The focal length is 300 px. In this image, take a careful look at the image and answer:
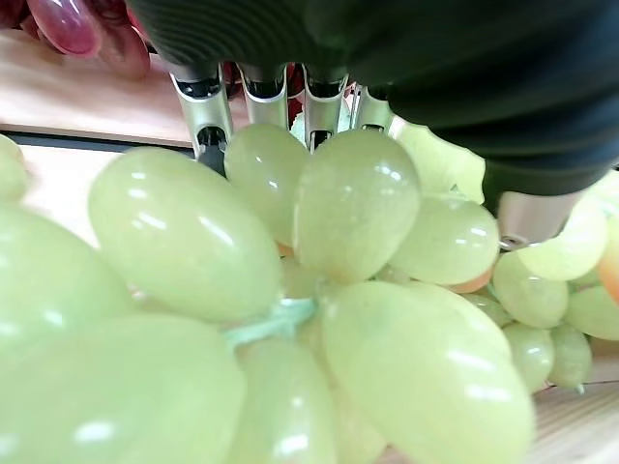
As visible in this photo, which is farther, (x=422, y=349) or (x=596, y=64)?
(x=422, y=349)

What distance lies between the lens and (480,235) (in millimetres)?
86

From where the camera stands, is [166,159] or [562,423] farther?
[562,423]

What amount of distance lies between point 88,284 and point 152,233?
1.9cm

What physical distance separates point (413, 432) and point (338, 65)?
3.42 inches

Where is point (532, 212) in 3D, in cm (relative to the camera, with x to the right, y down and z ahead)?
(5.7, -1.0, 8.0)

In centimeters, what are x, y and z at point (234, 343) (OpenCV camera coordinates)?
(-2.1, 2.4, 7.9)

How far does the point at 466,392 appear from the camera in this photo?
6.5 cm

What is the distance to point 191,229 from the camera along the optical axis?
6.9 centimetres

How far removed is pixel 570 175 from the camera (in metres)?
0.062

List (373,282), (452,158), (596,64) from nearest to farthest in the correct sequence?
(596,64), (373,282), (452,158)

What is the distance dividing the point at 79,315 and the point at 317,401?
0.189 ft

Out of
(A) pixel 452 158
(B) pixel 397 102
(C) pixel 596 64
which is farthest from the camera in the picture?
(A) pixel 452 158

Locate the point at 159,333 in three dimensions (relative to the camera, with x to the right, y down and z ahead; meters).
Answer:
(-0.034, 0.018, 0.065)

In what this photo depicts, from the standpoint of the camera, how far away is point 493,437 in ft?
0.209

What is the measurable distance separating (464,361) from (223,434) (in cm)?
5.5

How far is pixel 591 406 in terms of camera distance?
0.522 ft

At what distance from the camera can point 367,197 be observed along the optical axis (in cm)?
7.5

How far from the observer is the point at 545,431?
0.481 feet

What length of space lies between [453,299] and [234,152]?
82 millimetres

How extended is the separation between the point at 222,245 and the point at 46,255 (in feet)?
0.124

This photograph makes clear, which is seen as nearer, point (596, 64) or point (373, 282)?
point (596, 64)

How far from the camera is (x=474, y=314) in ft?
0.295
